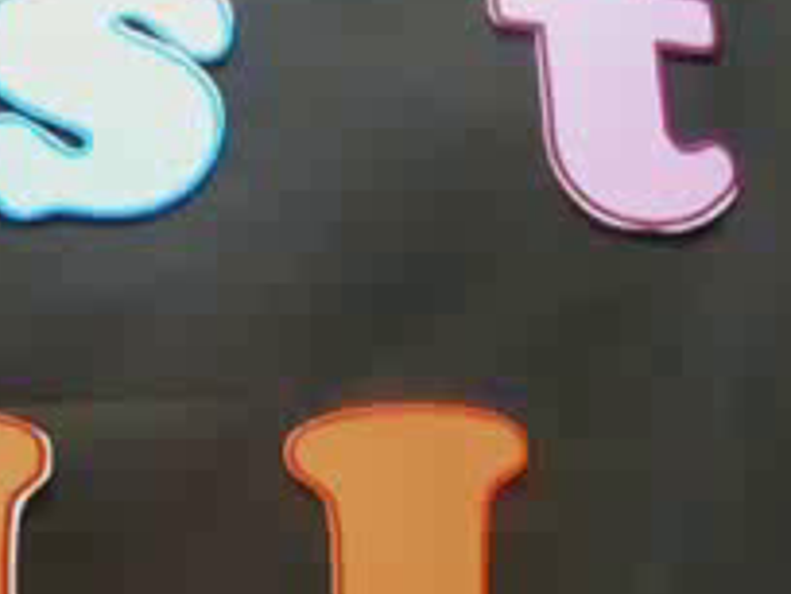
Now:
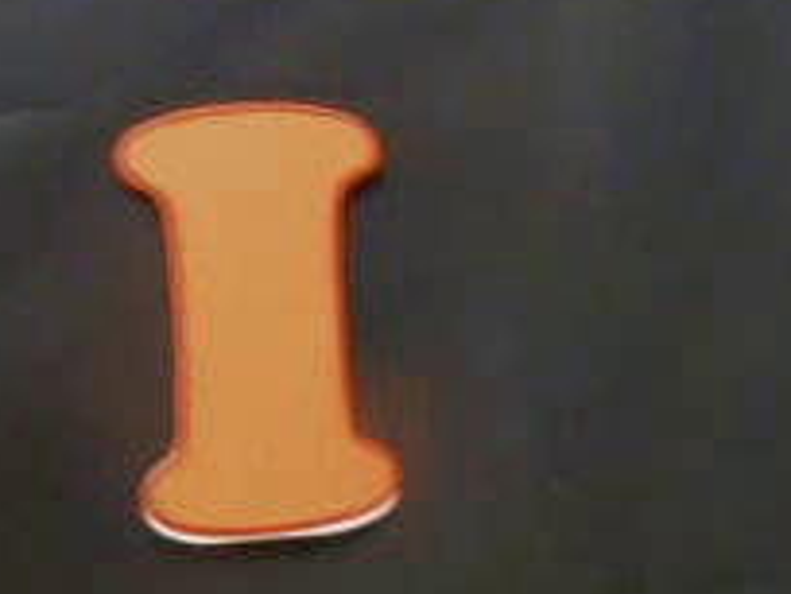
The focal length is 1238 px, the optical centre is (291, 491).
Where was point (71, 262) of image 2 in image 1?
[232, 544]
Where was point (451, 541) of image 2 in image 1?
out of view
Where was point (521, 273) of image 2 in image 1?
[653, 562]
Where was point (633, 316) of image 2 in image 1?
out of view
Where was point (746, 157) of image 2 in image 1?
out of view
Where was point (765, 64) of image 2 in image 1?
out of view
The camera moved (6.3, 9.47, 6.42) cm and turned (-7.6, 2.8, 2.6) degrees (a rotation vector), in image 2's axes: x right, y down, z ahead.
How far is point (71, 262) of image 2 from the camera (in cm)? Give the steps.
Match in image 1: (232, 544)
Lens distortion: too large to triangulate
Depth ≈ 75.4 cm
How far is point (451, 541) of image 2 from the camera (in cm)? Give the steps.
Match in image 1: out of view, so can't triangulate
Depth ≈ 79.4 cm
